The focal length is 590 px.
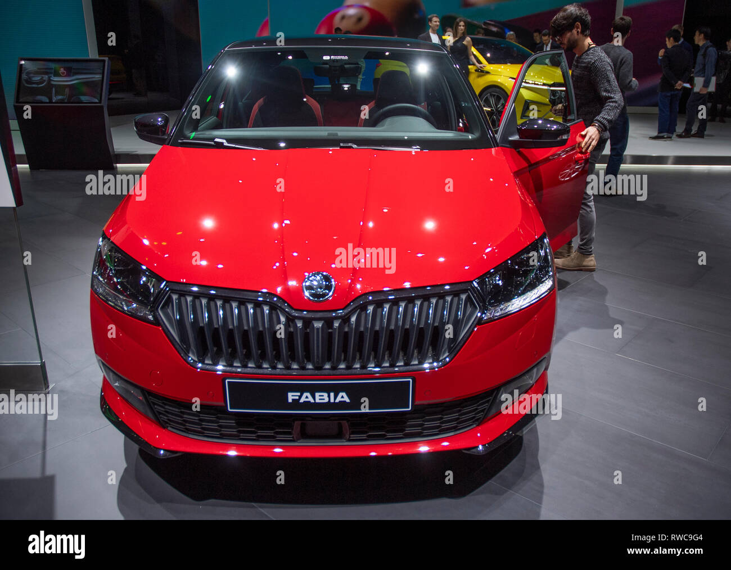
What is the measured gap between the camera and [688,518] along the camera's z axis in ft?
5.76

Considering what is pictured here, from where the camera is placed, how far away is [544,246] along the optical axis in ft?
5.72

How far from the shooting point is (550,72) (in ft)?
24.8

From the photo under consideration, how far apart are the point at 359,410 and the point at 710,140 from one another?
8.94m

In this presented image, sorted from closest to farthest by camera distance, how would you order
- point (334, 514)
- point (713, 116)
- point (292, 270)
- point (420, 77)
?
point (292, 270) < point (334, 514) < point (420, 77) < point (713, 116)

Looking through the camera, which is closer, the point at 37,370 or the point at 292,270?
the point at 292,270

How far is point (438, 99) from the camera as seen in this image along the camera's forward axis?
108 inches

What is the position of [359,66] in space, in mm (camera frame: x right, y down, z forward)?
(-37, -1239, 3328)

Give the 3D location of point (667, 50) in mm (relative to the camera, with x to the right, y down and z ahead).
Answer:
(4097, -3189, 7969)

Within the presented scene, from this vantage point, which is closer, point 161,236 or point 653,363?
point 161,236

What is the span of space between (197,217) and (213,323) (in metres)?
0.38

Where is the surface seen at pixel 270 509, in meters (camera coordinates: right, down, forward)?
(-0.29, 0.68, 1.77)

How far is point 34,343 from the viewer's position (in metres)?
2.52

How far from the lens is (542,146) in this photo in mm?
2375

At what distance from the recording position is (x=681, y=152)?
24.4ft

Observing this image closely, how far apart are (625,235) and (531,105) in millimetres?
3788

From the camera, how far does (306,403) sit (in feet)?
4.75

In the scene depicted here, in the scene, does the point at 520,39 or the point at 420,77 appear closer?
the point at 420,77

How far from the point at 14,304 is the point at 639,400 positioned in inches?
122

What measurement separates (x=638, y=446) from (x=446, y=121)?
153 centimetres

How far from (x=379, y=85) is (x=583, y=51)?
4.88 ft

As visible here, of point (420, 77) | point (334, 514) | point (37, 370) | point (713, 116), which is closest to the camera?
point (334, 514)

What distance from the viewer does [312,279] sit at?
56.6 inches
